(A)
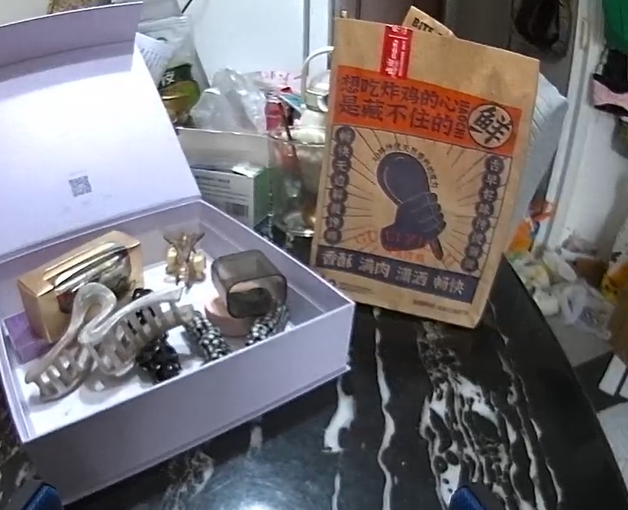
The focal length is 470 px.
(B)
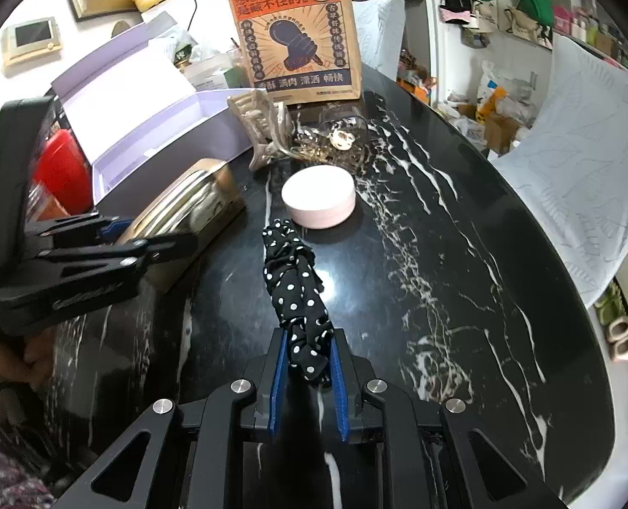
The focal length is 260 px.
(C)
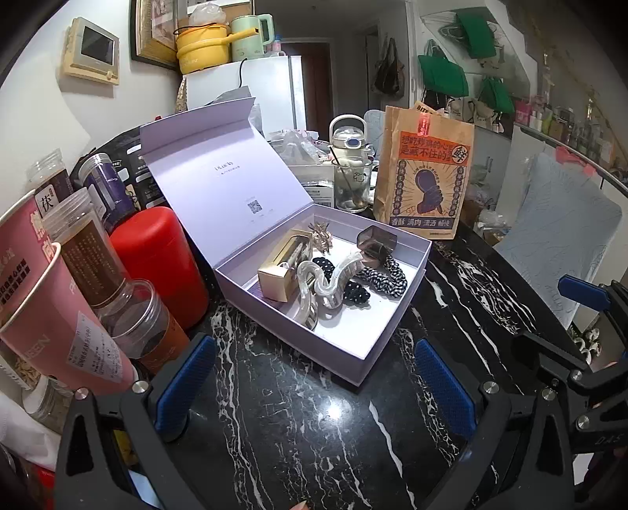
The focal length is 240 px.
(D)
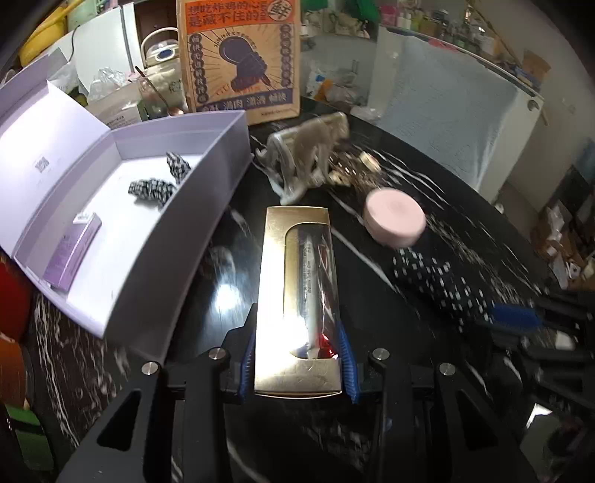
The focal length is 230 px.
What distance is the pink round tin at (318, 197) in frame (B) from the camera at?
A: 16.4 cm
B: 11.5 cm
A: 16.4 cm
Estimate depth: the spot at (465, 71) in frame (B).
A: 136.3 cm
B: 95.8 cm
A: 136.3 cm
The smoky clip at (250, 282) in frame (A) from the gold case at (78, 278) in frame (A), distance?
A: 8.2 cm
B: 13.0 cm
B: 13.0 cm
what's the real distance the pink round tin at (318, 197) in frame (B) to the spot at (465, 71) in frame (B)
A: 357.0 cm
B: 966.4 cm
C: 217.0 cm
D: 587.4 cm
C: 217.0 cm
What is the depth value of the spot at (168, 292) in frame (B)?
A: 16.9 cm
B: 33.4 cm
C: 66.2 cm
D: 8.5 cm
A: 16.9 cm
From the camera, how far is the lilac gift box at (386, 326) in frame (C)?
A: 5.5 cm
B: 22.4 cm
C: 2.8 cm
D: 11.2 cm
B: 22.4 cm
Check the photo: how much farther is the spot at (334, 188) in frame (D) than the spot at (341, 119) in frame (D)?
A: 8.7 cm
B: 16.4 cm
A: 8.7 cm
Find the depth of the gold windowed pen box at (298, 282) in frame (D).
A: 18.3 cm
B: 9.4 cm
B: 9.4 cm
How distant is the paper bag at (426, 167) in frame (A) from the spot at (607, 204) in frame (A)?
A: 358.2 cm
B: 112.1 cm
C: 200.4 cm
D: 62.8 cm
C: 200.4 cm
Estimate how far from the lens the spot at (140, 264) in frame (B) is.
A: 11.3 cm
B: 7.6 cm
A: 11.3 cm
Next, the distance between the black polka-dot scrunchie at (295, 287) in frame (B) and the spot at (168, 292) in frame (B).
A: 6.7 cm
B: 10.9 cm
B: 10.9 cm
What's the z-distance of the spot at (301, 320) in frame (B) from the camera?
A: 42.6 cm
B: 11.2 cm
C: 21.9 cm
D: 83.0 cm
B: 11.2 cm
